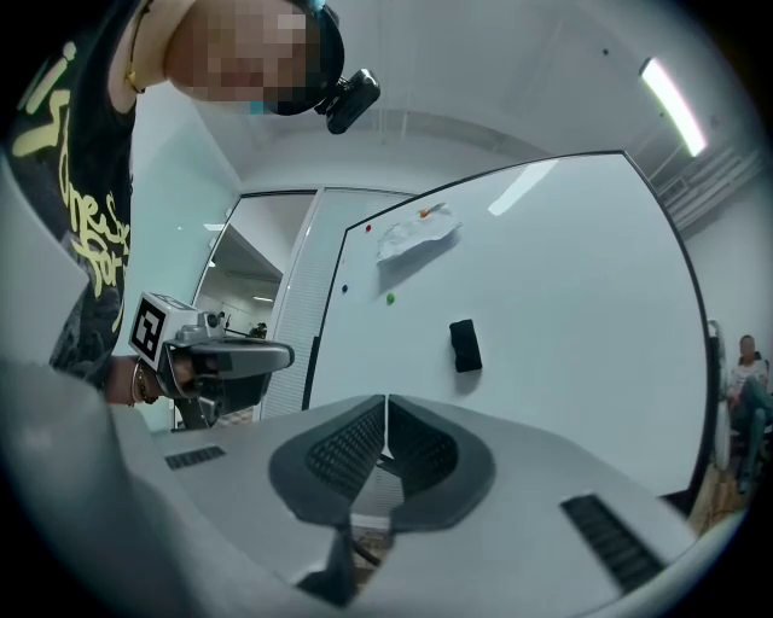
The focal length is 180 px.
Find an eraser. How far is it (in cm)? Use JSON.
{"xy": [465, 344], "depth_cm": 36.2}
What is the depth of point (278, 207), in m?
1.736
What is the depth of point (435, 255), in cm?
52.7
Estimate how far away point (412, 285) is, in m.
0.546
